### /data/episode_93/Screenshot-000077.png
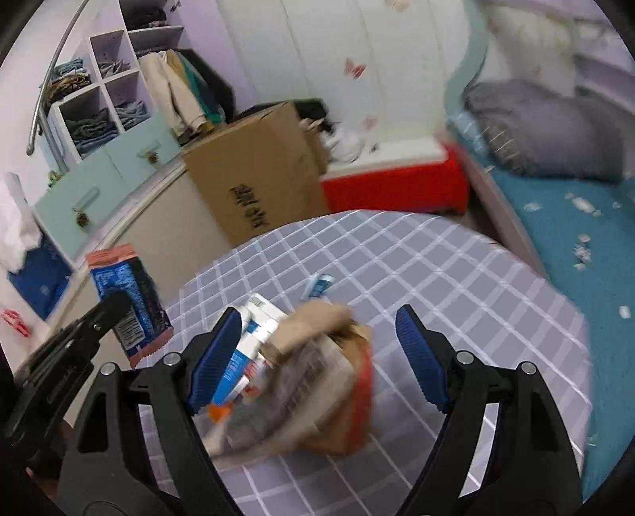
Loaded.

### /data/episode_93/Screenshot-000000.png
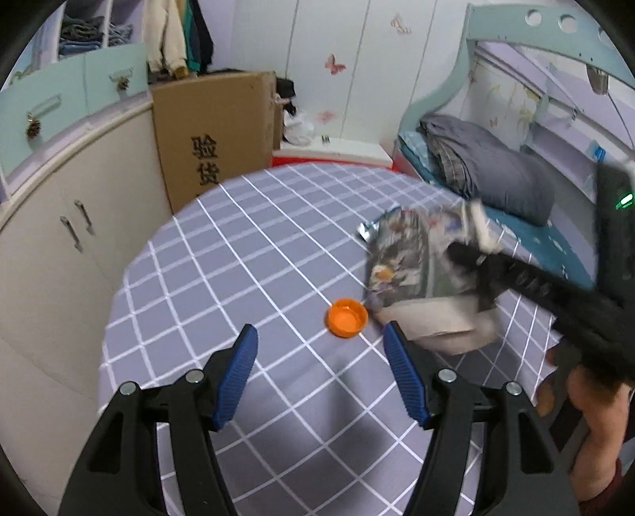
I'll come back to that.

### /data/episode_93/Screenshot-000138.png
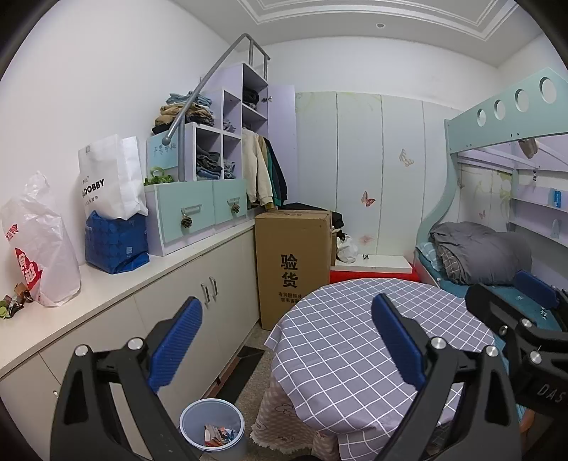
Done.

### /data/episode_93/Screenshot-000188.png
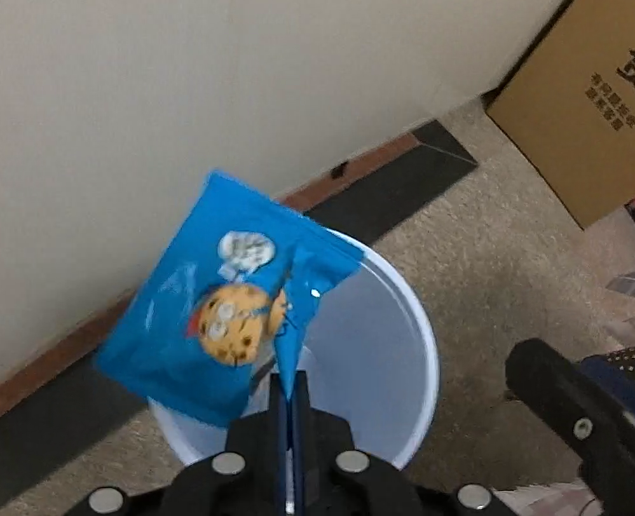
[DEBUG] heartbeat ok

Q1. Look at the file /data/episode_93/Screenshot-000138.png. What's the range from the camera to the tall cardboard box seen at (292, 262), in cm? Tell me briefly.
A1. I'd estimate 131.7 centimetres.

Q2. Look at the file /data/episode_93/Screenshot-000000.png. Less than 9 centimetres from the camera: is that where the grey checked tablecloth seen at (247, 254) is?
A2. No.

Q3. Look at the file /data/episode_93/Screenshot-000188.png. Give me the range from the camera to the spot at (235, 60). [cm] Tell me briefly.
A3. Around 27.8 centimetres.

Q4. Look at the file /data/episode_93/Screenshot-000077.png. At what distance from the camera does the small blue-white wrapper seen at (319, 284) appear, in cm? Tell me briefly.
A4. Estimated at 27.3 centimetres.

